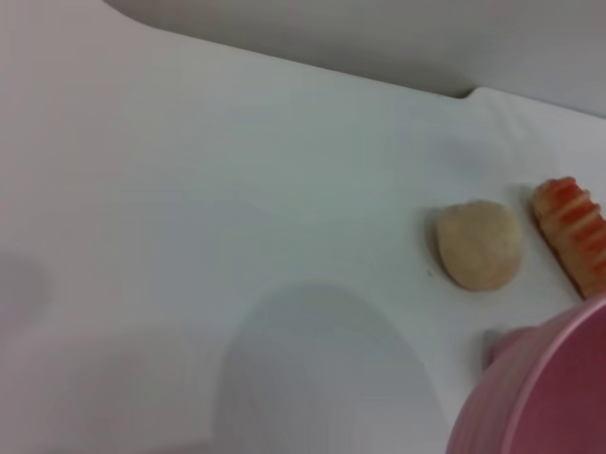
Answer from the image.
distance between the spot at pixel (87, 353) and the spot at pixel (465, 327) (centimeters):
24.4
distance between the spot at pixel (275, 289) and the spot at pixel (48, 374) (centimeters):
12.0
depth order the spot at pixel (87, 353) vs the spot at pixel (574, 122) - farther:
spot at pixel (574, 122)
